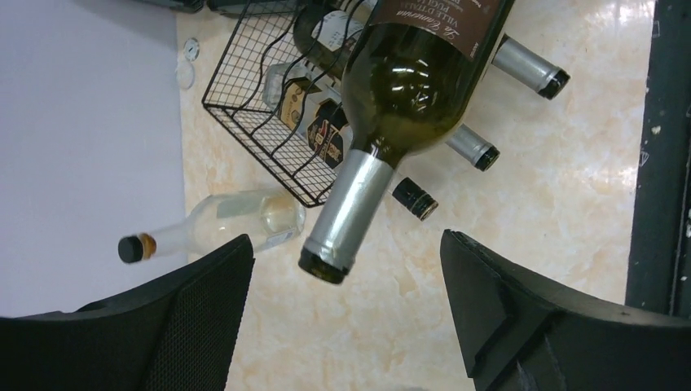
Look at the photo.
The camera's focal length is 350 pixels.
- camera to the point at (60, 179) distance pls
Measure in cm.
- Seen from the camera, the point at (60, 179) lies at a depth of 51.3 cm.
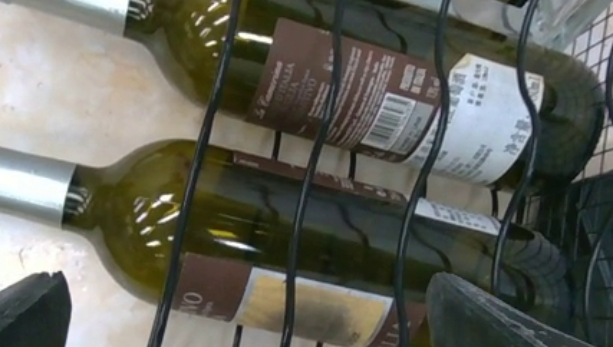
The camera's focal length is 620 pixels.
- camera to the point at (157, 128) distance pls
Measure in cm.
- Seen from the camera, the point at (157, 128) lies at a depth of 32.5 cm.
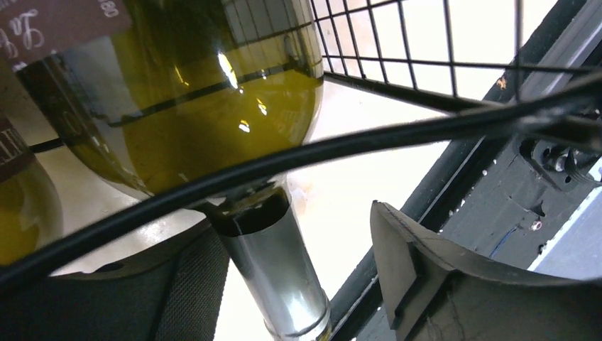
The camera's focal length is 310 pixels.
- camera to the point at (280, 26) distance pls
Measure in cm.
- Seen from the camera, the point at (280, 26) lies at a depth of 7.0 cm.
